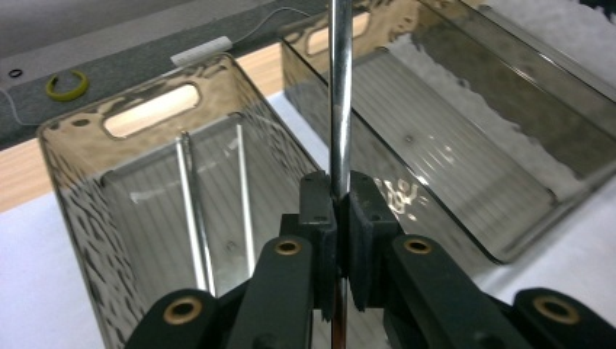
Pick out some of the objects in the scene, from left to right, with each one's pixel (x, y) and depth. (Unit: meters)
1. yellow-green tape roll: [83, 86], 1.227 m
2. transparent brown plastic basket: [121, 199], 0.280 m
3. transparent brown plastic basket: [474, 137], 0.326 m

